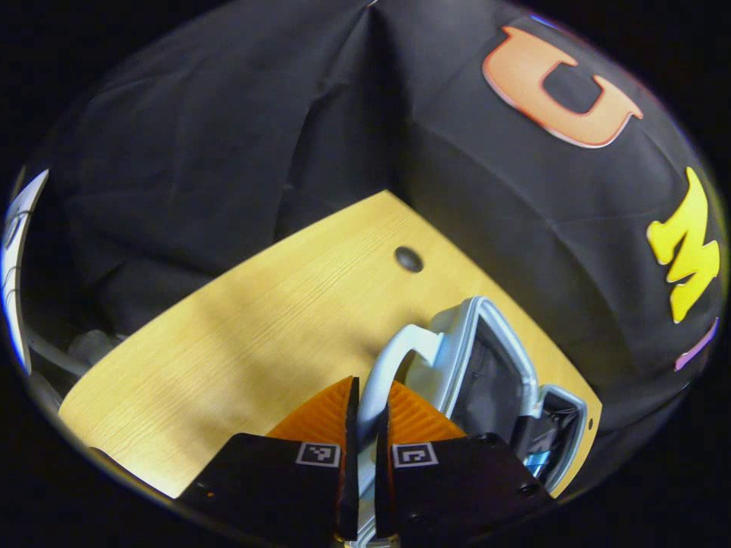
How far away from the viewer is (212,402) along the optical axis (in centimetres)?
14.5

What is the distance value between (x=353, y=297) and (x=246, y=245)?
446mm

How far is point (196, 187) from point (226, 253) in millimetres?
231

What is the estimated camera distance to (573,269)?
32.1cm

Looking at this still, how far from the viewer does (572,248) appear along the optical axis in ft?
1.002

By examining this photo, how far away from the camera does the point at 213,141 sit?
1.107 feet

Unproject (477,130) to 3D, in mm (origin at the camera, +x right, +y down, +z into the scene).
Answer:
(175, -260, 288)

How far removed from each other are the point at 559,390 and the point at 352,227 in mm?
448

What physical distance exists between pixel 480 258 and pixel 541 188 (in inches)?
7.86

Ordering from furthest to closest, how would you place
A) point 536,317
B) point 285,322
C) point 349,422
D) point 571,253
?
point 536,317 → point 571,253 → point 285,322 → point 349,422

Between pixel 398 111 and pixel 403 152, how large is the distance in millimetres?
92

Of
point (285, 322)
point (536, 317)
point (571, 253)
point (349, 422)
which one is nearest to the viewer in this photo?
point (349, 422)

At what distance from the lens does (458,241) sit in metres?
0.446

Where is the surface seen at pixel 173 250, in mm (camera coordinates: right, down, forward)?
(-503, -70, 481)

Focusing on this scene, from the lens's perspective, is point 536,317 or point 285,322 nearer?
point 285,322

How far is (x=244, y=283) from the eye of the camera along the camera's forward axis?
226 millimetres

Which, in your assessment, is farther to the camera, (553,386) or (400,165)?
(400,165)

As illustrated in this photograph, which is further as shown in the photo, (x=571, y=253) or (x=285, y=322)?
(x=571, y=253)

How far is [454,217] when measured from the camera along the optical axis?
0.420 m

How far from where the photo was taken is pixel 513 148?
0.274m

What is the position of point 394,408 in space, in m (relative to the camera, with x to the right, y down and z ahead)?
(0.013, 0.073, 0.099)

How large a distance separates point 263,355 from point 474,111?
1.515 feet

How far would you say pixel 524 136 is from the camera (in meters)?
0.250
